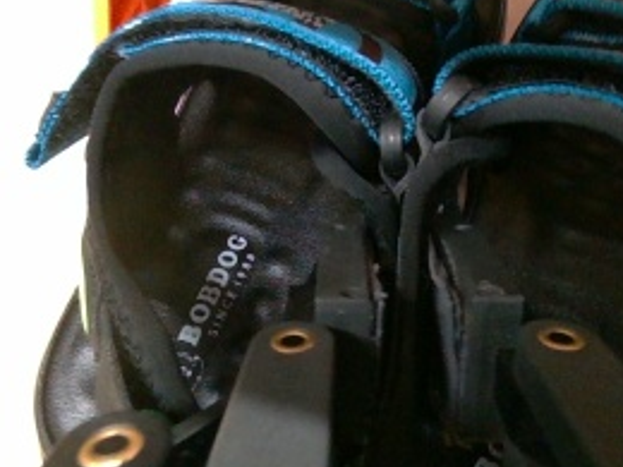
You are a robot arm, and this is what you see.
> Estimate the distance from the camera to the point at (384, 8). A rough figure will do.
118 mm
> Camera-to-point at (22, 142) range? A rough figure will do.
223 mm
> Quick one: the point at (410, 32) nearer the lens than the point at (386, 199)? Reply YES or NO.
NO
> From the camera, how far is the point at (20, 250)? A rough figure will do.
196 mm
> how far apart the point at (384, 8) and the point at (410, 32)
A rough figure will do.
8 mm
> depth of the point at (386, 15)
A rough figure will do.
119 mm
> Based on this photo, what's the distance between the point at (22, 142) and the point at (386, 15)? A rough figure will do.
172 mm
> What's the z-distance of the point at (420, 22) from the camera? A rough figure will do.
119 mm
